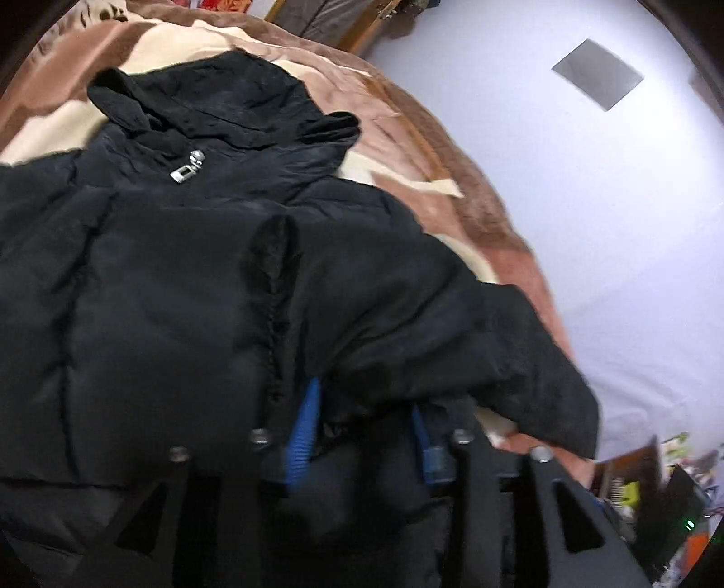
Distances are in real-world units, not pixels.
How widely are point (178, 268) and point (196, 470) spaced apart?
9.5 cm

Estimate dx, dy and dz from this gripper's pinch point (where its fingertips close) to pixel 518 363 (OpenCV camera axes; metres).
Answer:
(0.154, 0.017, 0.098)

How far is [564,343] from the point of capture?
0.380 meters

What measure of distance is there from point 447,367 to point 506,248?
390 millimetres

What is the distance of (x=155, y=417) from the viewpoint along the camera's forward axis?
8.5 centimetres

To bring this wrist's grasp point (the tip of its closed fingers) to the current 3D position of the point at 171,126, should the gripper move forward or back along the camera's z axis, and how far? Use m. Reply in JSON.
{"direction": "forward", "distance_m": 0.058}

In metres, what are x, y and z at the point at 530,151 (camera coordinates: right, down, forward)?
(0.801, -0.727, 0.943)

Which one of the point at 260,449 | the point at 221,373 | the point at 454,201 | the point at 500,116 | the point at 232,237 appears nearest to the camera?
the point at 260,449

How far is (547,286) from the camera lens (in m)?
0.443

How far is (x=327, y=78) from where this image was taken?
1.461ft

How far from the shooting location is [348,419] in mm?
120

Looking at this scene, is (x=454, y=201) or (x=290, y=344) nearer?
(x=290, y=344)

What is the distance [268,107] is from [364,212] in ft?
0.730

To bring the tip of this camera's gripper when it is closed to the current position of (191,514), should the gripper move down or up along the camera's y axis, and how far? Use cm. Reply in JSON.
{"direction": "down", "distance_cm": 1.8}

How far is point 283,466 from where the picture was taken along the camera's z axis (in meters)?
0.065

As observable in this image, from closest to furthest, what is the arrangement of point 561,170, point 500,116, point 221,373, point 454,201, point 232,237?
1. point 221,373
2. point 232,237
3. point 454,201
4. point 561,170
5. point 500,116

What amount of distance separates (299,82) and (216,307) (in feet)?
1.152

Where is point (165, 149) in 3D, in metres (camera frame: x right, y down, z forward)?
(-0.142, -0.119, 0.144)

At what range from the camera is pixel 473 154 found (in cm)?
120.0

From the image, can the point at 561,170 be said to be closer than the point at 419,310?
No

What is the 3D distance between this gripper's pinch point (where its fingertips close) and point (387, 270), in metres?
0.056

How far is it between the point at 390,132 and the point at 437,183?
16.3 cm

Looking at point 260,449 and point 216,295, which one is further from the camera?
point 216,295

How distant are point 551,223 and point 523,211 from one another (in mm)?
150

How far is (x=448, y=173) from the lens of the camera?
47.3 cm

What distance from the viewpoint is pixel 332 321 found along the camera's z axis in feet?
0.420

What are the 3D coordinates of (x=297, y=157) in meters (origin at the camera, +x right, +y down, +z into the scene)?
(-0.049, -0.127, 0.204)
